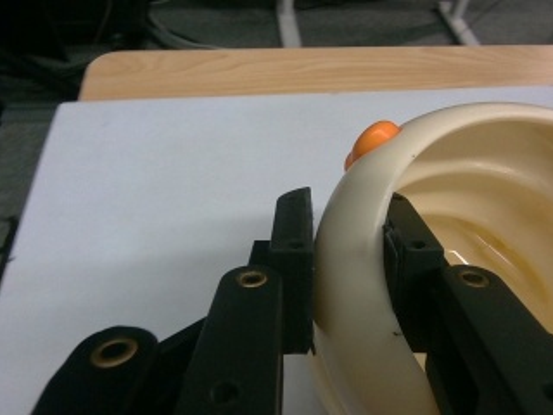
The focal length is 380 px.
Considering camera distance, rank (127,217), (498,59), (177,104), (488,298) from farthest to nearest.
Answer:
(498,59)
(177,104)
(127,217)
(488,298)

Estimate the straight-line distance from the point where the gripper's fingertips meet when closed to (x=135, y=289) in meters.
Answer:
0.125

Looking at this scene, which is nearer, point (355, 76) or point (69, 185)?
point (69, 185)

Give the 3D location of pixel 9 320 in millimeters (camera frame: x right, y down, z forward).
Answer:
(-125, 53, 185)

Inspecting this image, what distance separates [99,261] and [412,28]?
1.665 meters

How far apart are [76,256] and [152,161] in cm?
7.4

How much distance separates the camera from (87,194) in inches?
8.99

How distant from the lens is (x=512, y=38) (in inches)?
58.83

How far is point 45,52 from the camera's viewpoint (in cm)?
121.4

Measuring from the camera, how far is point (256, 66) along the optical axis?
0.345m

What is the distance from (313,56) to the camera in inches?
14.12

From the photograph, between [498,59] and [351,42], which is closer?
[498,59]

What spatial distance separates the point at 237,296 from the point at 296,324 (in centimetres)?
1.6

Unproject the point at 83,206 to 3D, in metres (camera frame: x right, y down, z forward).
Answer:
(-0.110, -0.001, 0.223)

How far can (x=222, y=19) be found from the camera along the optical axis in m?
1.516

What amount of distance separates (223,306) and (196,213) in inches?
6.37

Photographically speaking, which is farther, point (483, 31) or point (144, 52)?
point (483, 31)

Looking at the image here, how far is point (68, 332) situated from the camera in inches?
7.14

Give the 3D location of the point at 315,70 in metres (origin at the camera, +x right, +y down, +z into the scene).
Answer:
(0.037, -0.128, 0.346)

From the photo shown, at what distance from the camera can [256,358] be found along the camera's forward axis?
54 mm

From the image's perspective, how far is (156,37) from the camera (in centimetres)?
141.1

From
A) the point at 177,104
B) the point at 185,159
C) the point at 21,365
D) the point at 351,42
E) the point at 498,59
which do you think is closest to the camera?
the point at 21,365

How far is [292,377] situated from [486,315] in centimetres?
12.8

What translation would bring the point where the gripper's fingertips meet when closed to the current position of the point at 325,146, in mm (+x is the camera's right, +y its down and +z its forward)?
(16, -50, 147)

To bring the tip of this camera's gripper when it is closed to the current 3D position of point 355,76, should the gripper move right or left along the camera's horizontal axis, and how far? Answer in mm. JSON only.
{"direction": "right", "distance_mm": 55}

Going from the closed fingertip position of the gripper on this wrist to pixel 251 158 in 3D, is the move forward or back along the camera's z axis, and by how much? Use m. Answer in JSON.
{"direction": "forward", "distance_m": 0.138}

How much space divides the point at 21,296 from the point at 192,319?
0.085 m
